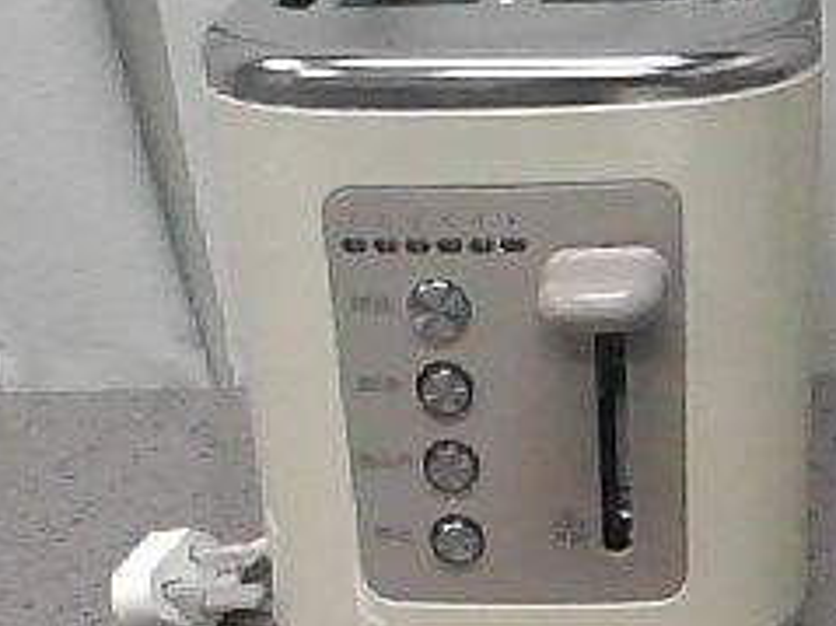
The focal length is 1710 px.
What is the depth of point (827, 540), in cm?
55.8
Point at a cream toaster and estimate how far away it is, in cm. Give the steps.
Pixel: (519, 134)
Opposite edges: (225, 304), (809, 304)
Size in the image = 809 - 225 = 584 px
Real size ~ 14.3 cm
Depth = focal length * real size / size in the image = 1710 * 14.3 / 584 = 41.9 cm
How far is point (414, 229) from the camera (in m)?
0.393
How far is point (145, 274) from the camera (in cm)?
67.2
